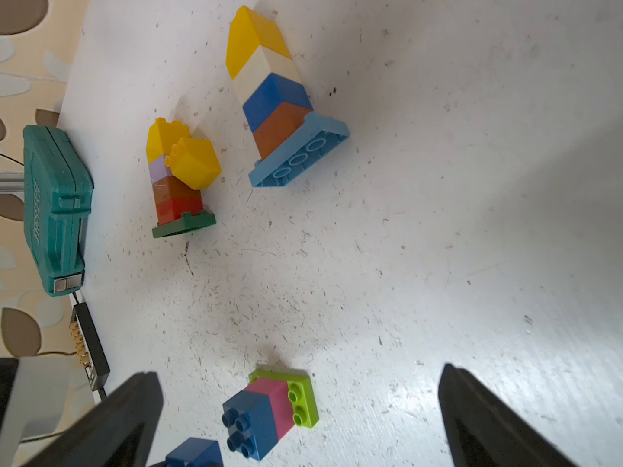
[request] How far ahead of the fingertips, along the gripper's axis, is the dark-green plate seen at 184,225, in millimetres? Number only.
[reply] 163
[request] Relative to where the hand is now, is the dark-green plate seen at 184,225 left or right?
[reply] left
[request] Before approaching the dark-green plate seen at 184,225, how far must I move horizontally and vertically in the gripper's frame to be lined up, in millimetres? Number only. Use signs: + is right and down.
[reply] [-98, 25]
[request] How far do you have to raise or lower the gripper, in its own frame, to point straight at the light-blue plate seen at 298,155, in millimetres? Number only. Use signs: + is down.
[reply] -44
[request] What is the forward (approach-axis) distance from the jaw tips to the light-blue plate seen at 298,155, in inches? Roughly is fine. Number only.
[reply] 5
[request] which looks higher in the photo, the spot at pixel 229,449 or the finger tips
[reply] the finger tips
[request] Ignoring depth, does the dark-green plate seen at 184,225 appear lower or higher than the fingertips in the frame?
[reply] higher
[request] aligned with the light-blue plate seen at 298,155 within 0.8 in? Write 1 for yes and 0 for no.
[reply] 0
